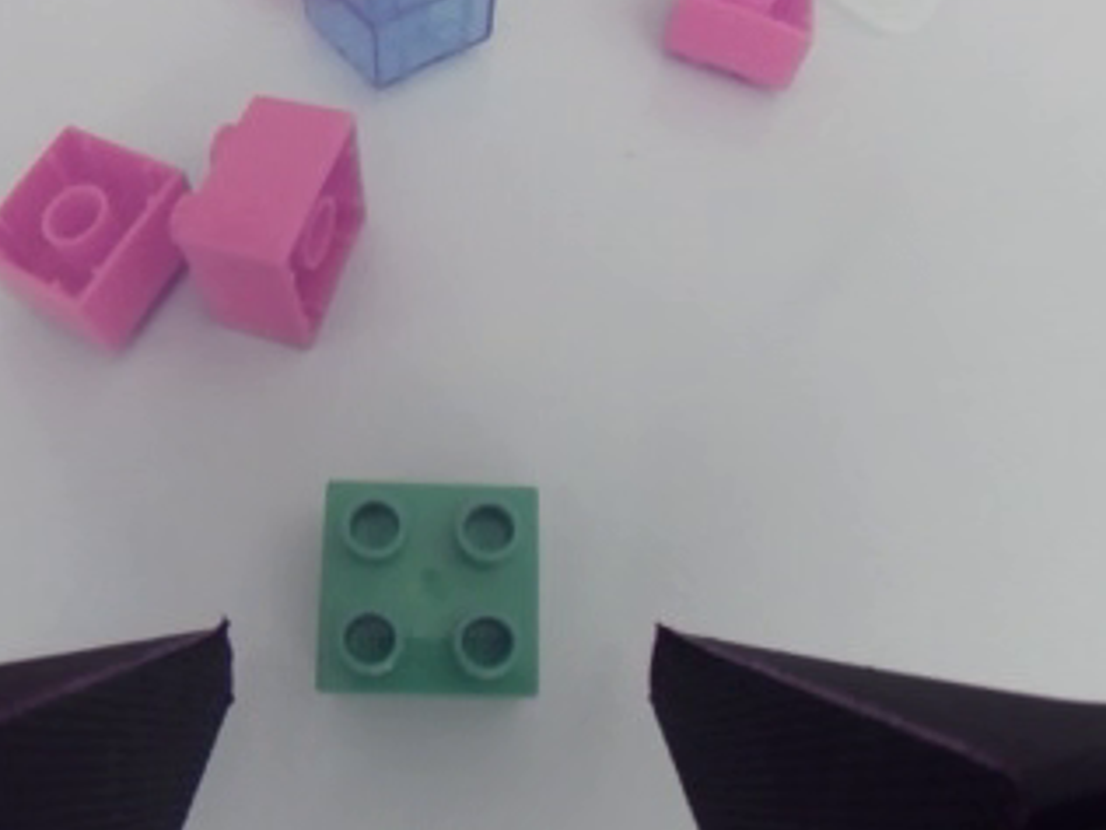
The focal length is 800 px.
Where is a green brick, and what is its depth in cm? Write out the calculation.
Pixel: (435, 583)
Edge pixels: (320, 588), (537, 588)
Apparent size = 537 - 320 = 217 px
Actual size ≈ 3.1 cm
Depth = focal length * actual size / apparent size = 800 * 3.1 / 217 = 11.4 cm
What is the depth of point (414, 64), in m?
0.16
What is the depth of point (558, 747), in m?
0.12
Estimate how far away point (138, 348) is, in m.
0.14
